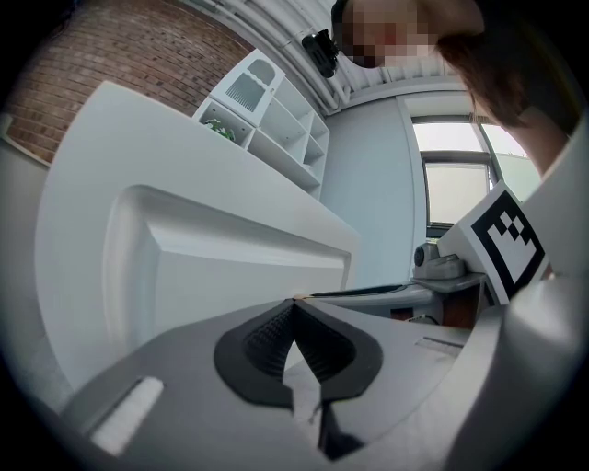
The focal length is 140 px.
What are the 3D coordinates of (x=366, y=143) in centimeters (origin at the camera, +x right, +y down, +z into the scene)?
(80.2, -100.0, 128.0)

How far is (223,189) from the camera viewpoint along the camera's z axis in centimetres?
9.3

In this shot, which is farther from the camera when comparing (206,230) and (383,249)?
(383,249)

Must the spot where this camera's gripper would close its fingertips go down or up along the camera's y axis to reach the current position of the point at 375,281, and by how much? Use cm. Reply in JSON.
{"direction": "down", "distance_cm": 32.6}

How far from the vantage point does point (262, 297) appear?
116 millimetres

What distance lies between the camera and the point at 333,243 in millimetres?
180

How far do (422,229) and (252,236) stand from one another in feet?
4.086

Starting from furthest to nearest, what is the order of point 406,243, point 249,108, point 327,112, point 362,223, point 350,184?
1. point 327,112
2. point 350,184
3. point 362,223
4. point 406,243
5. point 249,108

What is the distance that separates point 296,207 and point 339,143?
1.828 meters

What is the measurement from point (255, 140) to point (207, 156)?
2.769ft

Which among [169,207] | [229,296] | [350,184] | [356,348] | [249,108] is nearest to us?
[356,348]

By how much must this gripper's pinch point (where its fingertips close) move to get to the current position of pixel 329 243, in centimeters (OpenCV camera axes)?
(3.6, -4.1, 6.1)

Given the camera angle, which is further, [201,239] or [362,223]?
[362,223]

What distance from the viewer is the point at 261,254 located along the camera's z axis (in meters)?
0.120

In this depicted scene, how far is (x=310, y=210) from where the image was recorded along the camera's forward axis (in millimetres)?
142

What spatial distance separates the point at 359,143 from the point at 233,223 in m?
1.772

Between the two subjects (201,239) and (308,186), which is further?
(308,186)

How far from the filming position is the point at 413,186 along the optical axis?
3.060 feet

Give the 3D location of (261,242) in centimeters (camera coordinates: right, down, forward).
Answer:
(-2.8, 0.8, 12.0)

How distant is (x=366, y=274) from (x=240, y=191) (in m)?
1.180

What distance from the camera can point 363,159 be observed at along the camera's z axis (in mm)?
1263

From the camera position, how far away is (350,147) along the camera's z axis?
1.396 meters

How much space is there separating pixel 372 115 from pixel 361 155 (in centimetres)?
69.8

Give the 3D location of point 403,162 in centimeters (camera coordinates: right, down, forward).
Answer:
(101.6, -66.0, 101.4)

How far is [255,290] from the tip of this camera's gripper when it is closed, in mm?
42

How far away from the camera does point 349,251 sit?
8.45 inches

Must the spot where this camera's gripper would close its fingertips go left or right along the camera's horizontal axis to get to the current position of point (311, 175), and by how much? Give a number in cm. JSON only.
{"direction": "right", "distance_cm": 12.7}
